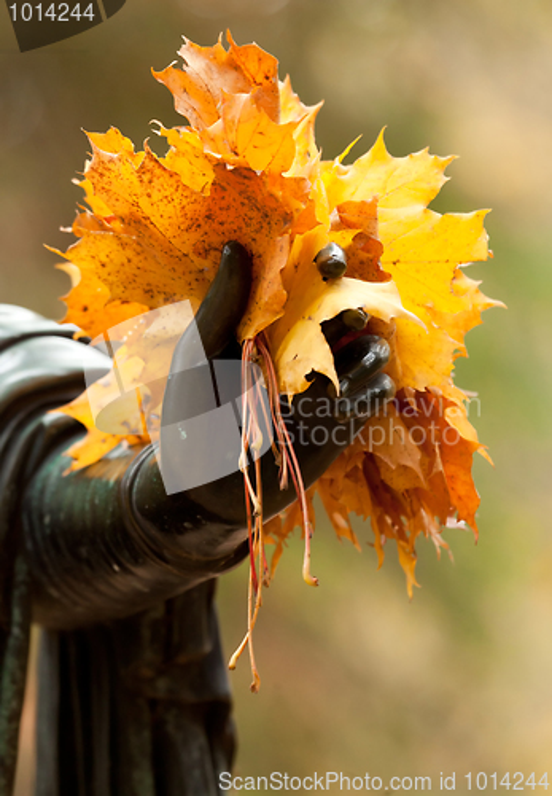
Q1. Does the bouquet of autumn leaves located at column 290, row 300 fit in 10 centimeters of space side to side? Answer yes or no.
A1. no

